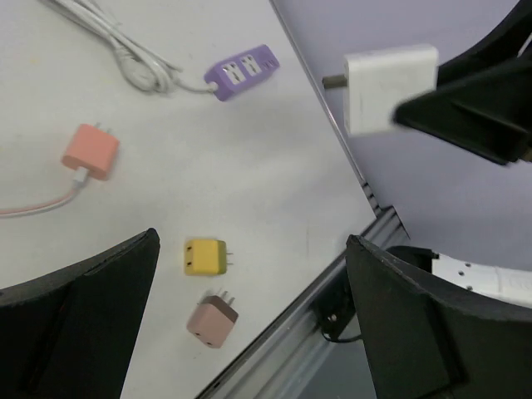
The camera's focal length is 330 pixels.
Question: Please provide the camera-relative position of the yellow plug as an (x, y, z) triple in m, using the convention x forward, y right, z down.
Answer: (0.383, -0.070, 0.064)

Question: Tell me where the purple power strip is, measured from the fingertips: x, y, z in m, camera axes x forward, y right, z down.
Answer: (0.374, -0.026, -0.230)

